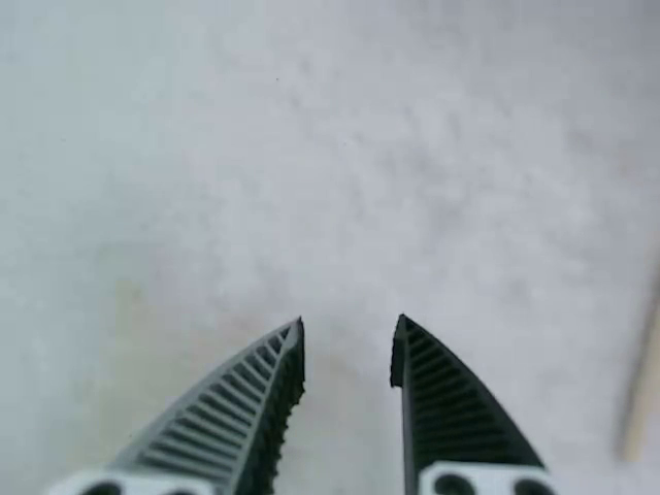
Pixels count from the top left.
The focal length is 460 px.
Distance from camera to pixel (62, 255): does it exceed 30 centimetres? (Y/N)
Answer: N
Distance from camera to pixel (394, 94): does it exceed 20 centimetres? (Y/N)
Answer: N
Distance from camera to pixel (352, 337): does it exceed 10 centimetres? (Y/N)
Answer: Y
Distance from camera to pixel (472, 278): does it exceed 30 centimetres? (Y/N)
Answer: N
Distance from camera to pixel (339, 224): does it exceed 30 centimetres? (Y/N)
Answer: N
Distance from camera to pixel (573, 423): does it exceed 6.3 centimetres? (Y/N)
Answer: Y
